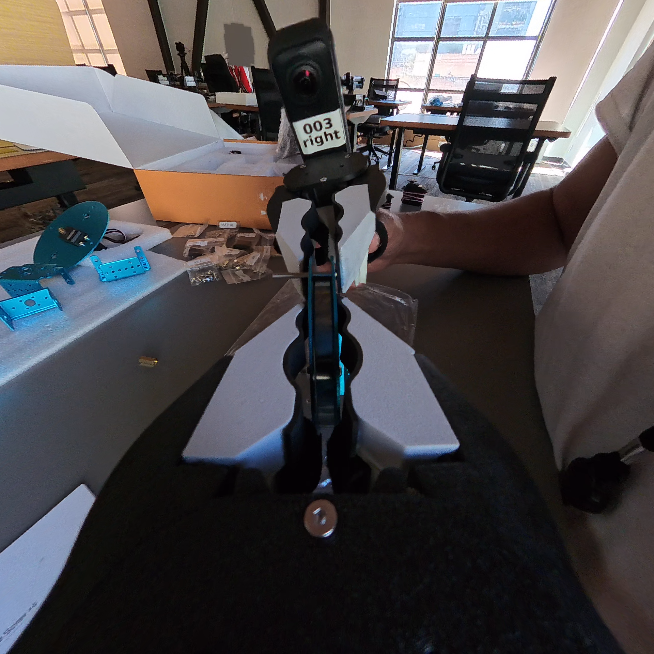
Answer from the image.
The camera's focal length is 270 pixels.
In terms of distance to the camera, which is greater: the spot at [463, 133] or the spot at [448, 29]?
spot at [448, 29]
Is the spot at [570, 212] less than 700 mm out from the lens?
yes
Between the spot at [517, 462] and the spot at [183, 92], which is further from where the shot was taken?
spot at [183, 92]
